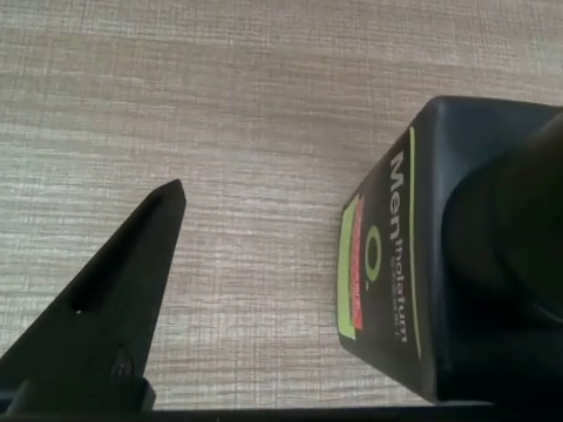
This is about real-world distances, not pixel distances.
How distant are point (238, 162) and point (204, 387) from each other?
0.328ft

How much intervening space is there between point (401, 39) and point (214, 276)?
15.9cm

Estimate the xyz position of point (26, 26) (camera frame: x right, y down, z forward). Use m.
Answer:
(-0.120, -0.087, 0.183)

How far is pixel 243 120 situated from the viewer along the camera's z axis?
0.610 ft

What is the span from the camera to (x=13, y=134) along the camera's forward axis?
6.84 inches

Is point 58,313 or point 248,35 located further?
point 248,35

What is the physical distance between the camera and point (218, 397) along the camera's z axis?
0.160 metres

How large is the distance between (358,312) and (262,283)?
0.175 ft

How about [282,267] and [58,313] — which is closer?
[58,313]

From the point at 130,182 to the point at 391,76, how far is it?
0.141 meters

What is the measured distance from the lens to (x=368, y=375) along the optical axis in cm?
16.9

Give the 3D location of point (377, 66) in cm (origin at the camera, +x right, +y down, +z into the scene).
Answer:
(5.1, -7.7, 19.9)

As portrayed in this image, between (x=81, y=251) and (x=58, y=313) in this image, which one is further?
(x=81, y=251)

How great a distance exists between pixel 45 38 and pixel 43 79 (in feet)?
0.069

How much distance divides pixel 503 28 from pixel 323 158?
0.142 metres

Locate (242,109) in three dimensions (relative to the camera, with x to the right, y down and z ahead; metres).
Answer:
(-0.019, -0.049, 0.186)

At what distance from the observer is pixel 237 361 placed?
0.164m

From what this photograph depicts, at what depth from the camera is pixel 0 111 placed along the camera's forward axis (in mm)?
175

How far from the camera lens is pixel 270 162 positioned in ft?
0.604

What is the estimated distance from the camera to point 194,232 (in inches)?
6.85

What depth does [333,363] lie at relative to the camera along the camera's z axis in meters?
0.169
